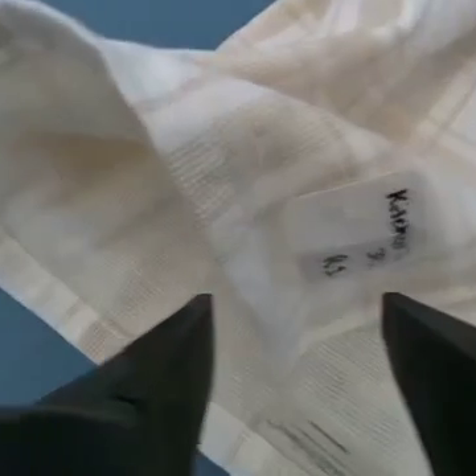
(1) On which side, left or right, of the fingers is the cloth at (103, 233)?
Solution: Left
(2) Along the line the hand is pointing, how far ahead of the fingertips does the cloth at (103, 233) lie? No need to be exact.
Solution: 6 centimeters
